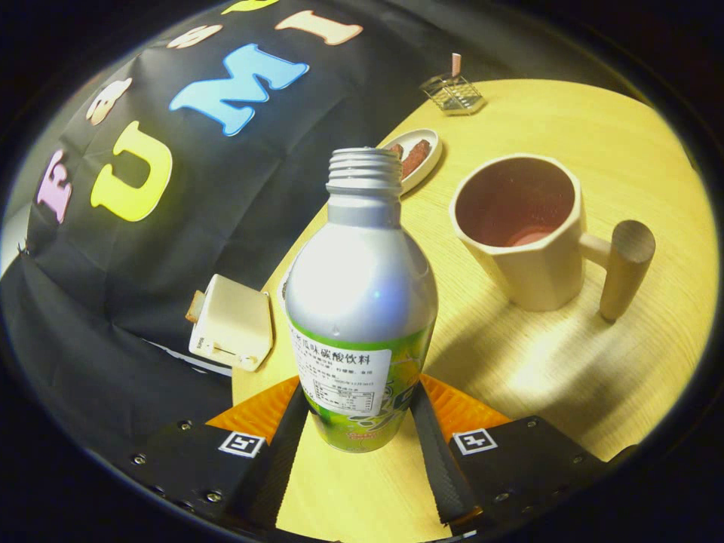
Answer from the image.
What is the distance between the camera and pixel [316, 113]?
53.8 cm
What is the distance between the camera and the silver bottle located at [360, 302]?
7.6 cm
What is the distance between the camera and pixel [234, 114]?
46.3 cm
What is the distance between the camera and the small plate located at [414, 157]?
38.1 cm
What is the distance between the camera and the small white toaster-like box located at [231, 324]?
37.5 cm
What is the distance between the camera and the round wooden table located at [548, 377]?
13.7 cm
